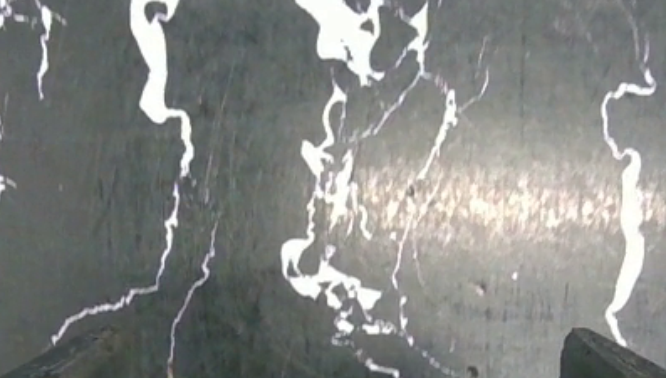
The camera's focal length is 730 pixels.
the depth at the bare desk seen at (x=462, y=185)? The bare desk seen at (x=462, y=185) sits 8.4 in from the camera.
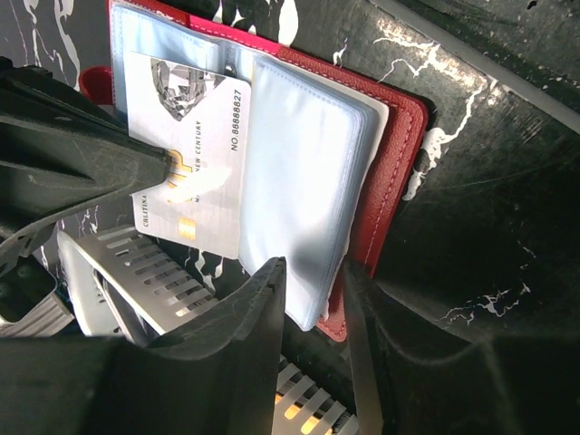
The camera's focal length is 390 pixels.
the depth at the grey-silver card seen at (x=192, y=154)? The grey-silver card seen at (x=192, y=154) sits 6.7 in from the camera.
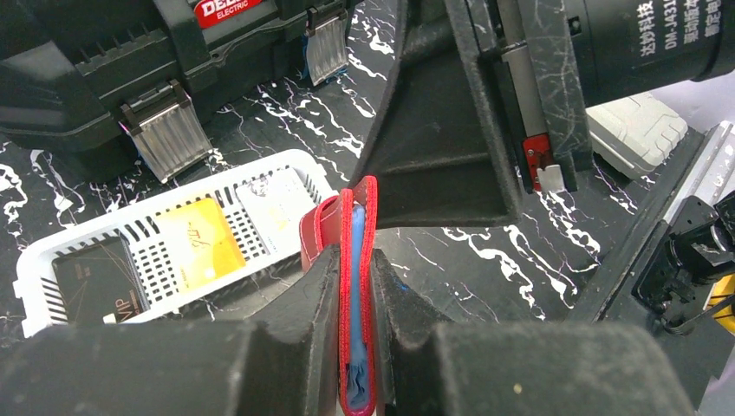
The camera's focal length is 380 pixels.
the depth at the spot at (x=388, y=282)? The spot at (x=388, y=282) sits 4.1 in from the camera.
